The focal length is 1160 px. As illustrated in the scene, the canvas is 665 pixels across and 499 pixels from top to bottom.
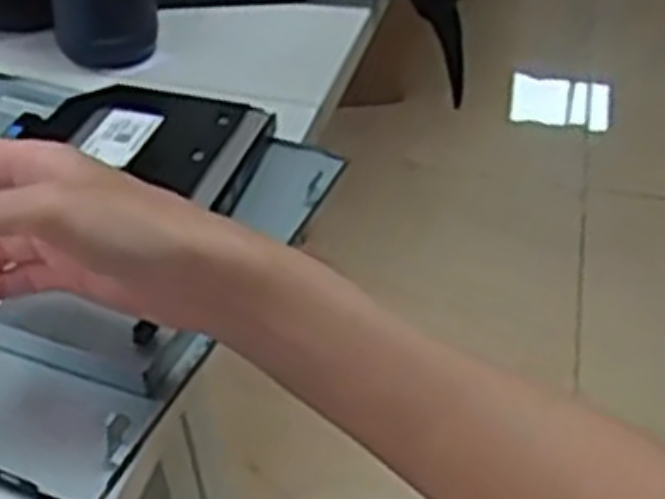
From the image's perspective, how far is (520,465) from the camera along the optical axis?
48.8 centimetres

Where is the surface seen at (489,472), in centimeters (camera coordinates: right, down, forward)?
(6.4, 9.1, 49.0)

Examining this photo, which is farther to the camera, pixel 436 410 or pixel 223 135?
pixel 223 135

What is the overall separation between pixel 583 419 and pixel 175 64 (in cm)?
44.9

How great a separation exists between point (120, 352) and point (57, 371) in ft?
0.105

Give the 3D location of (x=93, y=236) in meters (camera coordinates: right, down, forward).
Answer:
(-0.097, -0.005, 0.465)

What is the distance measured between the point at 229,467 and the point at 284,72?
65.6 cm

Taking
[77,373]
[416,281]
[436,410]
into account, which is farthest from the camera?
[416,281]

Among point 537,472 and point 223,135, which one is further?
point 223,135

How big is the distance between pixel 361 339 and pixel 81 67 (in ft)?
1.282

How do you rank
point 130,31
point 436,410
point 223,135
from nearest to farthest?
1. point 436,410
2. point 223,135
3. point 130,31

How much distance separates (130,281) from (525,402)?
0.172 metres

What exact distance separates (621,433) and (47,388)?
0.262 meters

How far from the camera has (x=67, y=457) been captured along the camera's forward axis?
515mm

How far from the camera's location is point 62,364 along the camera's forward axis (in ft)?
1.832

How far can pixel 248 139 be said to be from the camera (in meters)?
0.718

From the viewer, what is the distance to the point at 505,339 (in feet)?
6.200

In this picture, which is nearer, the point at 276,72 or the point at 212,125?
the point at 212,125

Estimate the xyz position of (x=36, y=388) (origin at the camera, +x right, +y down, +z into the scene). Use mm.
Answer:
(-143, 67, 554)

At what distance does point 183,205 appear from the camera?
1.599 ft

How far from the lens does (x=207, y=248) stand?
0.472 m

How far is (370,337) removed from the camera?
47.8 centimetres

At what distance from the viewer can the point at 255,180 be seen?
72.9 centimetres
